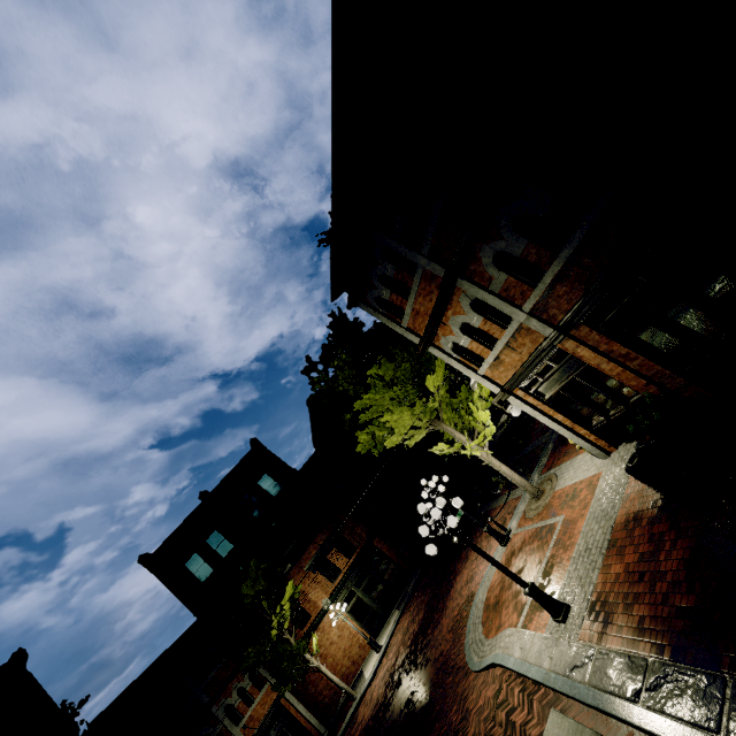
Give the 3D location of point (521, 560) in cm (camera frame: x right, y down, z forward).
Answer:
(474, 595, 1137)

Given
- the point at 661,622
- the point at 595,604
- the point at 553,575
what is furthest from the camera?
the point at 553,575

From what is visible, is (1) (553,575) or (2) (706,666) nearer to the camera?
(2) (706,666)

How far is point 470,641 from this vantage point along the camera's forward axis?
11.4 metres

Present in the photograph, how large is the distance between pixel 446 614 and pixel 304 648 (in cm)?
1005

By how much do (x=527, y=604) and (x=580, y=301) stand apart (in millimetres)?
7686

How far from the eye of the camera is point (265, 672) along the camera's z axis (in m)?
21.7

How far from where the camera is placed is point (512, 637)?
915 cm

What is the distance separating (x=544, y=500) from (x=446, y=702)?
21.7ft

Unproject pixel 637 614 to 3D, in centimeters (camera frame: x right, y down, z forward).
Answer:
(449, 411, 613)

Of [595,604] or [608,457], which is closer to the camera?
[595,604]

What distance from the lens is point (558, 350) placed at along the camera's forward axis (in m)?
9.12

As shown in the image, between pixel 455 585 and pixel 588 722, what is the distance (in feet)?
36.3

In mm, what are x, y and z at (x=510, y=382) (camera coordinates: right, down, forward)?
(4043, 409, 10477)

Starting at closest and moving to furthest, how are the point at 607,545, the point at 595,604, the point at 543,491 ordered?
the point at 595,604
the point at 607,545
the point at 543,491

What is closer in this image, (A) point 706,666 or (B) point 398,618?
(A) point 706,666

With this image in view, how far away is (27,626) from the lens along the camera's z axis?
72938 millimetres

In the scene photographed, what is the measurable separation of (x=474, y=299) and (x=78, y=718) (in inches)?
4205

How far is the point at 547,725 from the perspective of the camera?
6.57 m

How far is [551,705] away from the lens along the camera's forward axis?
22.4 ft

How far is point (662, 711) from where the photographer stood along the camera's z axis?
4.77 m

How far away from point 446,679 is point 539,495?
6.55 metres

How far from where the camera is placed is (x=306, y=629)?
23625 millimetres
